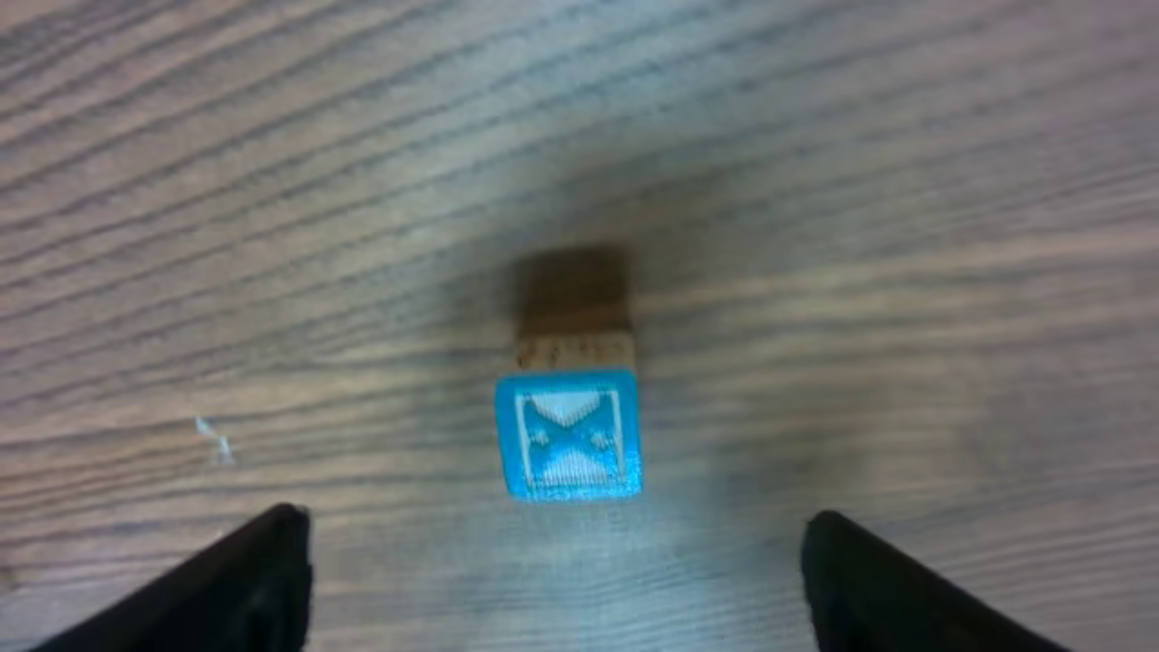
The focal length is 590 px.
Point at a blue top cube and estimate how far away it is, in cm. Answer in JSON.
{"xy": [565, 410], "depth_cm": 12.6}
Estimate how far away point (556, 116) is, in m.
0.14
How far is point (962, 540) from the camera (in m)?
0.16
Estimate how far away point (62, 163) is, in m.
0.15
